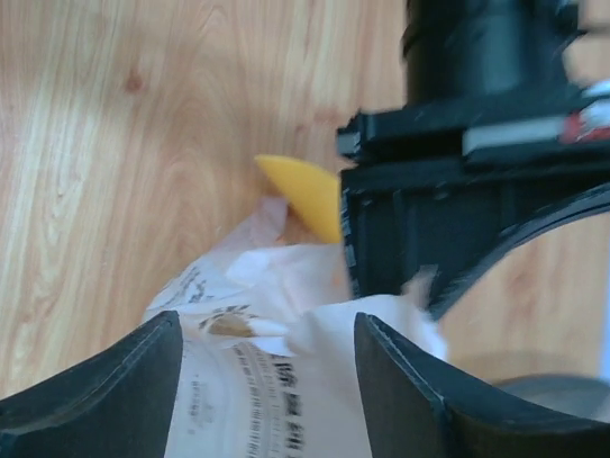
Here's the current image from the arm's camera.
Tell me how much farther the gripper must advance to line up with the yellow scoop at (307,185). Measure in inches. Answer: 7.7 inches.
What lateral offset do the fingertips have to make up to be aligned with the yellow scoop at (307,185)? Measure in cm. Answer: 3.2 centimetres to the right.
